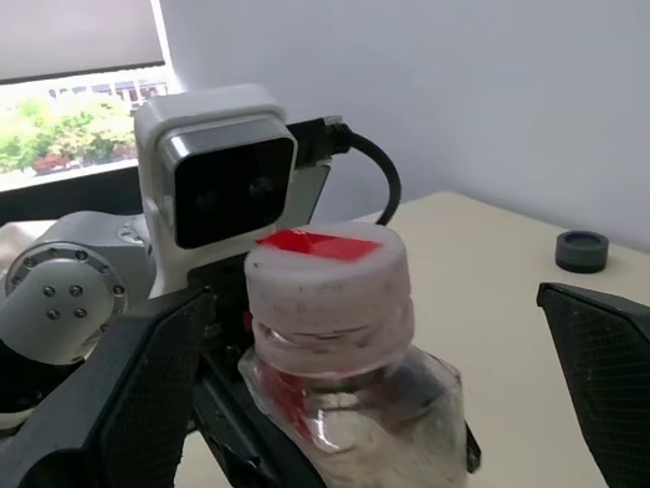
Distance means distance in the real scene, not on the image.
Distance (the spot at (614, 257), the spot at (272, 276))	0.66 m
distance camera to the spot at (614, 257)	0.63 m
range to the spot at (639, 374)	0.07 m
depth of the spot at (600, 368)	0.08 m
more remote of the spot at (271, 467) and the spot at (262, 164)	the spot at (262, 164)
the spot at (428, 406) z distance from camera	0.10 m
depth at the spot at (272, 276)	0.10 m
